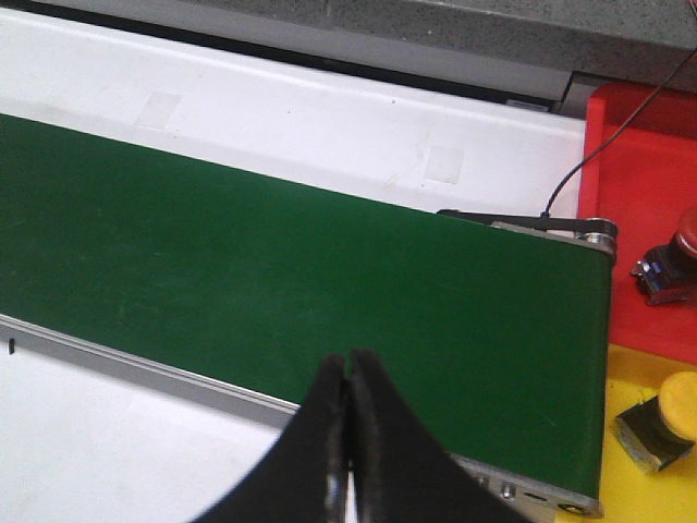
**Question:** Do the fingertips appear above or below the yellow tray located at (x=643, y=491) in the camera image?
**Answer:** In the camera image, the fingertips are above the yellow tray located at (x=643, y=491).

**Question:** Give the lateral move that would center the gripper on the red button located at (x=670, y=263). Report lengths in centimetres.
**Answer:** Roughly 21.8cm to the right for the red button located at (x=670, y=263).

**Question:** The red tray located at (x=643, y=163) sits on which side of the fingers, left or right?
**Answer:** Looks like right.

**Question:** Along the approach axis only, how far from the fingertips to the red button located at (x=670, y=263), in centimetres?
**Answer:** I'd say 23.6cm.

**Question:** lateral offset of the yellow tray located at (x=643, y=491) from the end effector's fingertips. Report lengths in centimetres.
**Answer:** 18.0cm to the right.

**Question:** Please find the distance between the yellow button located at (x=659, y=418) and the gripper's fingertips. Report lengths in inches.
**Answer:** Roughly 10.0in.

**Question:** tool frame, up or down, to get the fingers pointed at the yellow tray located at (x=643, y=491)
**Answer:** To aim directly at the yellow tray located at (x=643, y=491), the end effector must shift, in its own frame, down.

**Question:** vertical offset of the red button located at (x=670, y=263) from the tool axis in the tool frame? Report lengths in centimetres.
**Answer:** In the tool frame, the vertical correction needed to align with the red button located at (x=670, y=263) is 6.5cm down.

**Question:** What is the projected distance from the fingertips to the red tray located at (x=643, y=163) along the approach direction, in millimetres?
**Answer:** The red tray located at (x=643, y=163) is 353mm ahead.

